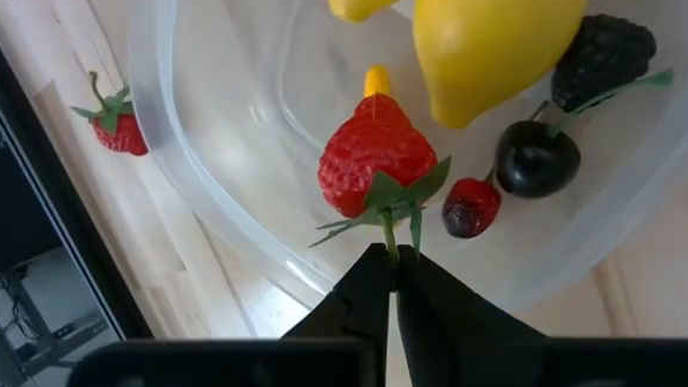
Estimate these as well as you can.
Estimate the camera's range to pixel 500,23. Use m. 0.09 meters
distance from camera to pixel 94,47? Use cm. 25 centimeters
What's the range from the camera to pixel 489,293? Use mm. 164 millimeters
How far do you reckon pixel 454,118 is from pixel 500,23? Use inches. 1 inch
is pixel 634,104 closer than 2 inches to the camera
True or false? False
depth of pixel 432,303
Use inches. 3 inches
